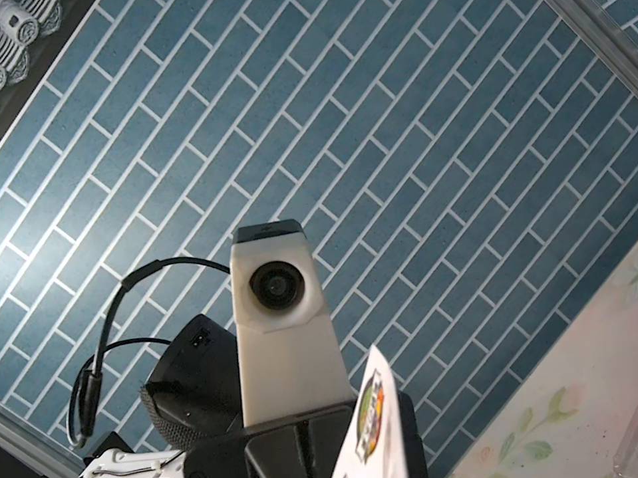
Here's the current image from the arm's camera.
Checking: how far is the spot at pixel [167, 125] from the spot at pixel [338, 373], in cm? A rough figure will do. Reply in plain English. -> Estimated: 62 cm.
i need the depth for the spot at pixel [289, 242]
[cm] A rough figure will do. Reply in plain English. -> Estimated at 19 cm.
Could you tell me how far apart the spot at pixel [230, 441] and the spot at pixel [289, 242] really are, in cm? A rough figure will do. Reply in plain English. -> Estimated: 8 cm.
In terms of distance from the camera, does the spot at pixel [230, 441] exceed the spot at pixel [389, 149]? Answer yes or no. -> no
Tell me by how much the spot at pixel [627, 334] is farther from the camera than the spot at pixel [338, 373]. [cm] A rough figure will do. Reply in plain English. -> The spot at pixel [627, 334] is farther by 34 cm.
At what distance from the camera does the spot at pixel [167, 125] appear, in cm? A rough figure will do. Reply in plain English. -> Its depth is about 73 cm.
